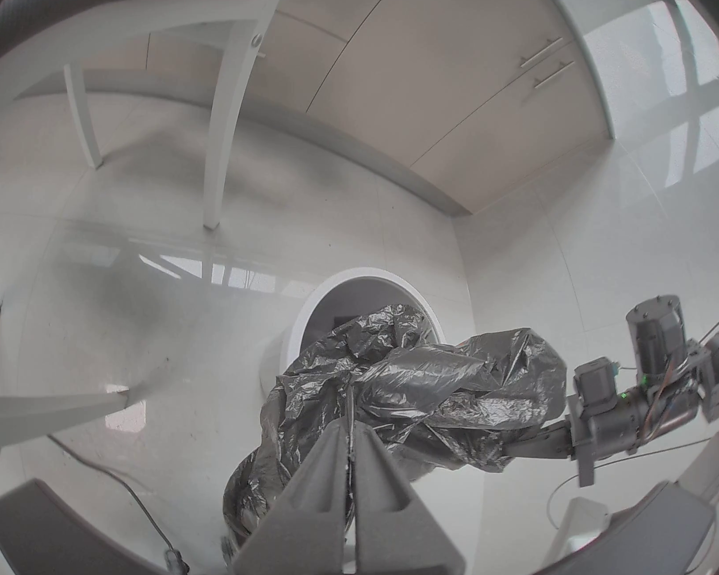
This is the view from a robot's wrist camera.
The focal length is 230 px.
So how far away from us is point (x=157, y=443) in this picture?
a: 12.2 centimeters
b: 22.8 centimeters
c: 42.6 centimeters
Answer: b
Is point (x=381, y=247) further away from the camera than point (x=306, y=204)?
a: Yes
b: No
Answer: a
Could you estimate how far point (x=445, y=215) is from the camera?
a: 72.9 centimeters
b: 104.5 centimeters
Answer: b
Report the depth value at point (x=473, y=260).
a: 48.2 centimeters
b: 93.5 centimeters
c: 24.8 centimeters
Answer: b
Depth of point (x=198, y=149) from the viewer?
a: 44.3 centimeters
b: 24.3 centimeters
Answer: a
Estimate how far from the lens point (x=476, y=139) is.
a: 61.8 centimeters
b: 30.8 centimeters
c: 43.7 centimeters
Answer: a
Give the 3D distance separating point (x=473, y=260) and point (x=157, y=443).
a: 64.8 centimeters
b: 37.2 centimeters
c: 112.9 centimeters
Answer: c
